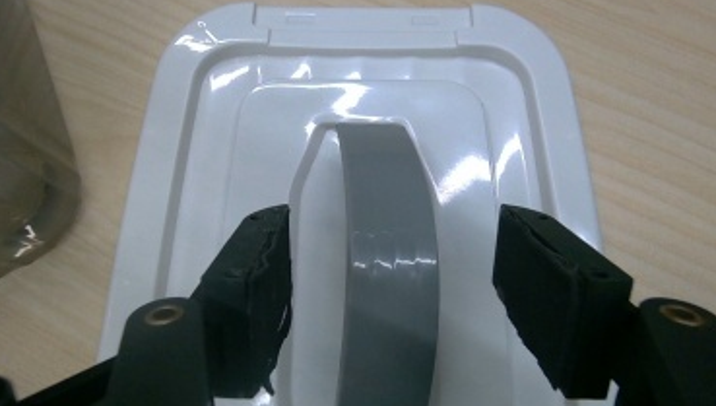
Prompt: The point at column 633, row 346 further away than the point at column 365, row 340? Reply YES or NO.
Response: NO

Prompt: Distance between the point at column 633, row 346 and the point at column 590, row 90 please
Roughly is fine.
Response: 15cm

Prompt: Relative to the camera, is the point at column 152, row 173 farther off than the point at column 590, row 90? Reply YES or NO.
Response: NO

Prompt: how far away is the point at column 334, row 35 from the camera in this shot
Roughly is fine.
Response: 18cm

